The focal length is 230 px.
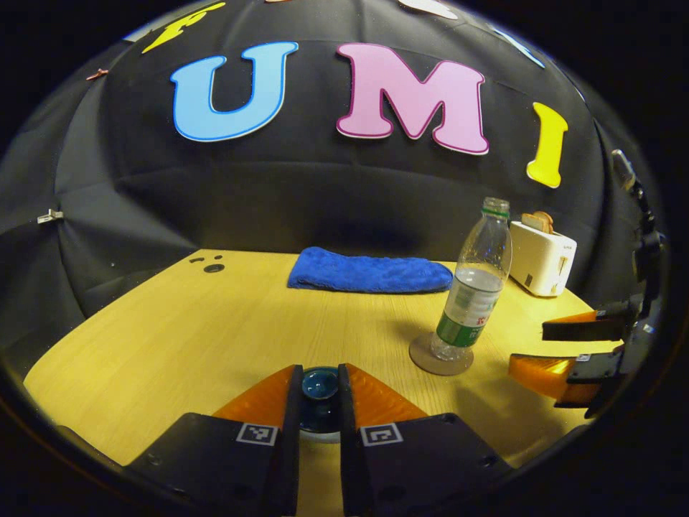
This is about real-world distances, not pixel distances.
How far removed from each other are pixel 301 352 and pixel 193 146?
0.56 m

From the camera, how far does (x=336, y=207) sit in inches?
20.29

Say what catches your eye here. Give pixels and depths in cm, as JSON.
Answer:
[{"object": "dark blue teacup lid", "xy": [319, 382], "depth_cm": 11.8}, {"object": "bottle", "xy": [473, 287], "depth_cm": 21.2}, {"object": "wooden table", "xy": [200, 337], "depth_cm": 27.2}, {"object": "folded blue towel", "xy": [369, 271], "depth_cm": 49.9}]

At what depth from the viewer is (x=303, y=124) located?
402 mm

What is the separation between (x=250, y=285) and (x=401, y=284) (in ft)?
1.01

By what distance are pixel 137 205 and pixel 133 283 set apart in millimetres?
310

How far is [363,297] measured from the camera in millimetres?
427

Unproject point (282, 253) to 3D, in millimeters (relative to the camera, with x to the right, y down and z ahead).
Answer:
(-166, -15, 601)

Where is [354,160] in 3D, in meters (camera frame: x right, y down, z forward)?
(0.028, -0.237, 0.451)

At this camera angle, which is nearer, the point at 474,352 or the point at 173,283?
the point at 474,352

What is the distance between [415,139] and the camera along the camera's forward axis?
16.44 inches

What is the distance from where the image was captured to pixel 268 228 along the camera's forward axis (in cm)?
55.3

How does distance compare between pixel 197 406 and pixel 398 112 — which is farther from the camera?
pixel 398 112

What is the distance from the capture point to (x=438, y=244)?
22.22 inches

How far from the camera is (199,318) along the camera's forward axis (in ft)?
1.04

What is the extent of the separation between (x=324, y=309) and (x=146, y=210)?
2.093 ft

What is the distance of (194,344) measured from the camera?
255mm

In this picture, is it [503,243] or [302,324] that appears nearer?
[503,243]
